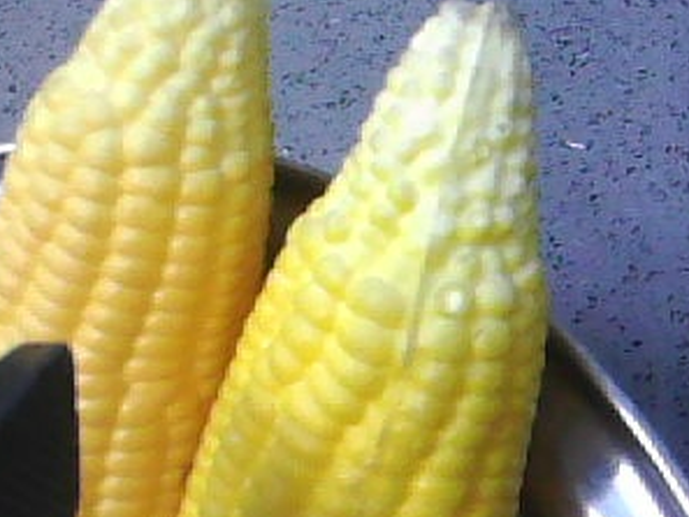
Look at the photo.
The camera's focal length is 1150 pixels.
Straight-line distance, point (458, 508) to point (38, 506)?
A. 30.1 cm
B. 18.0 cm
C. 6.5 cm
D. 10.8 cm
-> C
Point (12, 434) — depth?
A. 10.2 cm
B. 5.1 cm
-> A
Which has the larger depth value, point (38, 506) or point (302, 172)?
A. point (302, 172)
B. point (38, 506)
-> A
